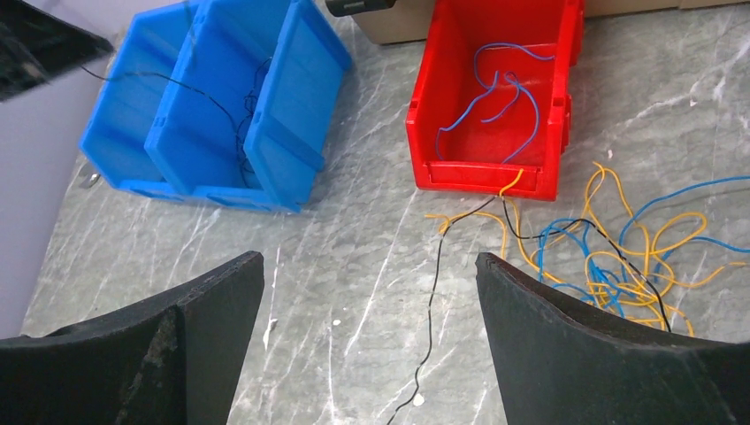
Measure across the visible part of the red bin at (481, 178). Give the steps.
Actual size: about 12.3 cm
Edge pixels: (415, 87), (571, 101)
Size in pixels = sqrt((571 - 415)^2 + (101 - 87)^2) = 157 px
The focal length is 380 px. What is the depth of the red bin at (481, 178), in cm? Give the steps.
Distance = focal length * actual size / size in pixels = 380 * 12.3 / 157 = 29.8 cm
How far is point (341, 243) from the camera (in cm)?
40.7
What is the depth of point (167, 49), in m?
0.56
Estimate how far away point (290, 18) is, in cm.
37.7
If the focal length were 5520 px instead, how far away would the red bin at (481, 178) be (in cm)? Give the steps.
Distance = focal length * actual size / size in pixels = 5520 * 12.3 / 157 = 432.5 cm
